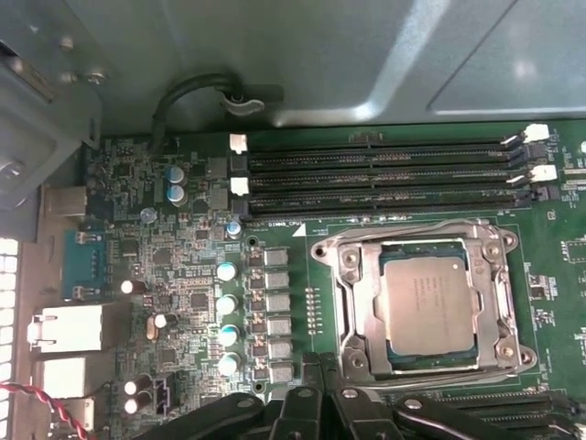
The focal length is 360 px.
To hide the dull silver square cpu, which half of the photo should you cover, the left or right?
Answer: right
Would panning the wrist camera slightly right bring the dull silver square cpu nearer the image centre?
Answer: yes
